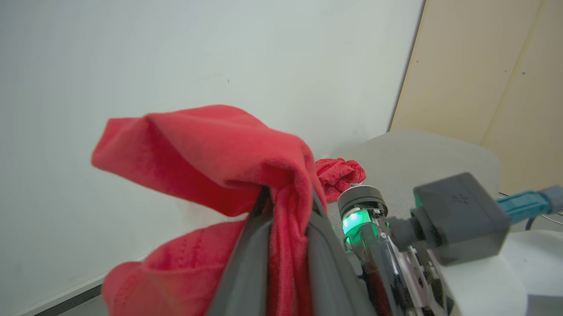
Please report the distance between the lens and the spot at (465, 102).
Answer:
1.241 m.
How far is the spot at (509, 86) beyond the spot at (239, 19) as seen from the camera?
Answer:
0.457 m.
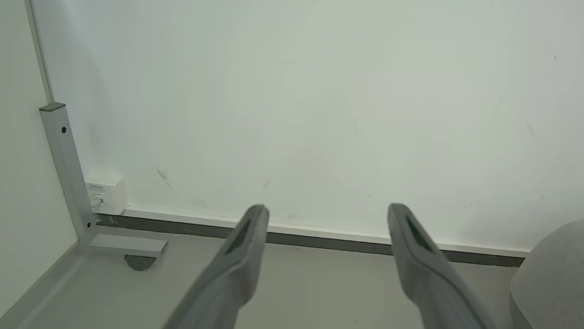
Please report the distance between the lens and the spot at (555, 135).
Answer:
0.674 m.
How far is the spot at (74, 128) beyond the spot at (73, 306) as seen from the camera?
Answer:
0.131 m.
